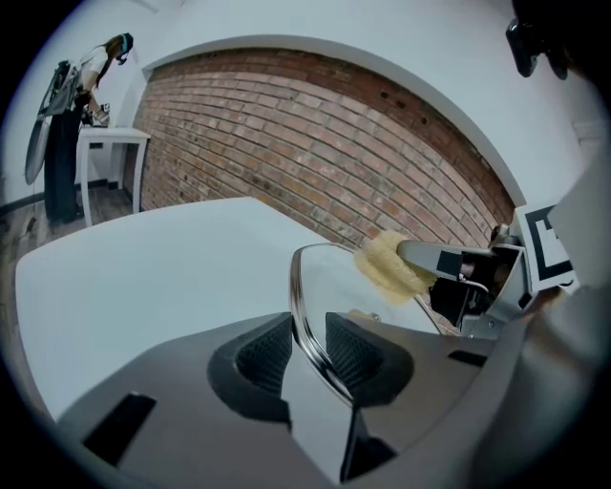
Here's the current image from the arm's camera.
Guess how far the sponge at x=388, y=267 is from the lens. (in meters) The camera is 0.161 m from the sponge at x=388, y=267.
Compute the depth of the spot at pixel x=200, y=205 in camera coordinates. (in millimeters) 279 mm, roughly.
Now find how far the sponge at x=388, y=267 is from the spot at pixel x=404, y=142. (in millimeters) That's roughly 574 mm.
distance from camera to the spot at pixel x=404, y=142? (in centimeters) About 43.2 cm from the camera.
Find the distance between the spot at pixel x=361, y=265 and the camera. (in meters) 0.188 m, roughly.
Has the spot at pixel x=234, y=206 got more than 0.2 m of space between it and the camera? yep
